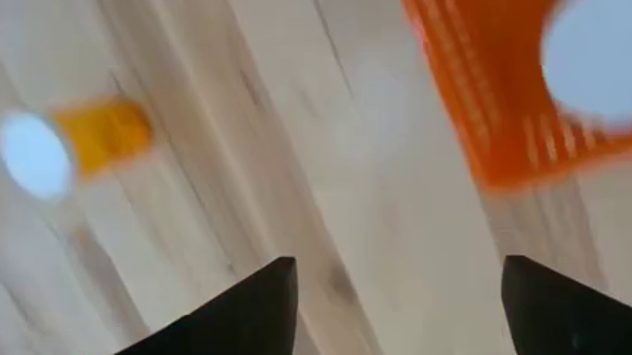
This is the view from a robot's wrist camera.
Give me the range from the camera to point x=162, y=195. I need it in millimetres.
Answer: About 320 millimetres
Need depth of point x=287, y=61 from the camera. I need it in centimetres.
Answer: About 25.6 centimetres
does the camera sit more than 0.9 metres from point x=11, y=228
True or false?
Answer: False
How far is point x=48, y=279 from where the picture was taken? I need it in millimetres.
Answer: About 395 millimetres
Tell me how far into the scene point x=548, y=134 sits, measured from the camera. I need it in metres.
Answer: About 0.208 metres
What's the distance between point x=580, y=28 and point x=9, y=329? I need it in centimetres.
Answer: About 49.1 centimetres
